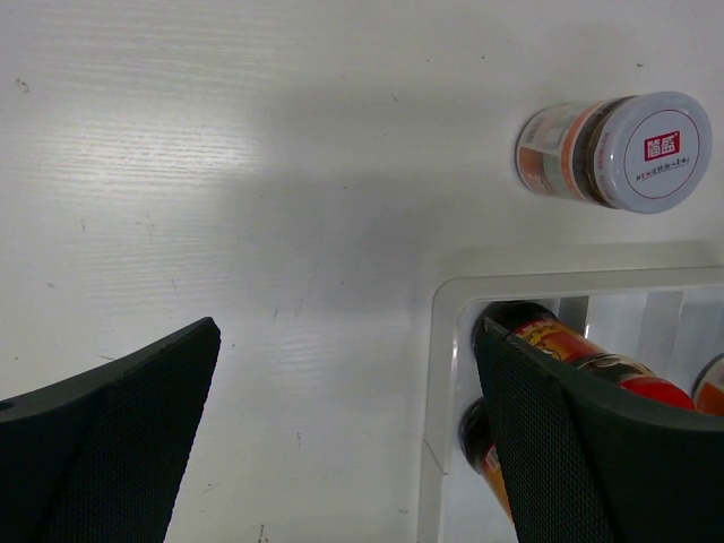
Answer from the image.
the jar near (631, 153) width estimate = 5.9 centimeters
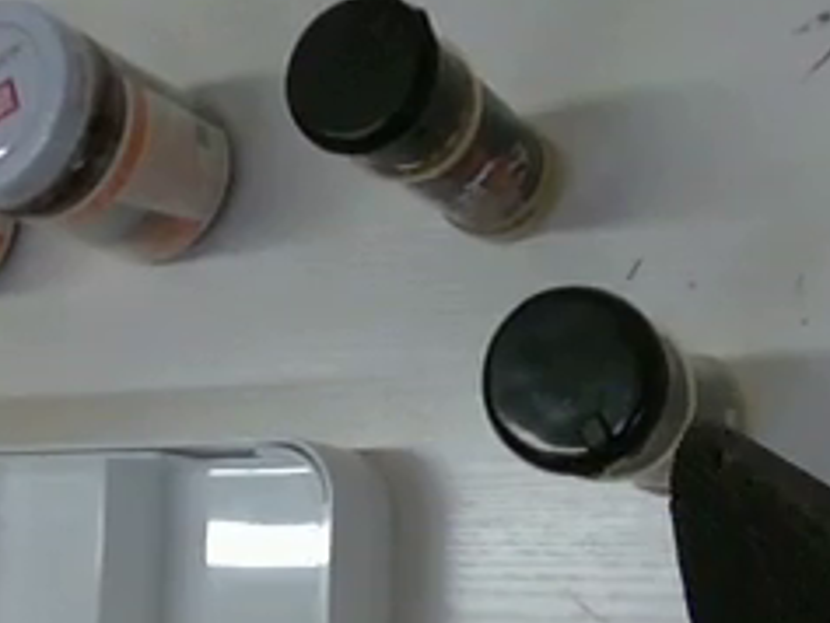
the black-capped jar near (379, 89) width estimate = 3.4 centimeters
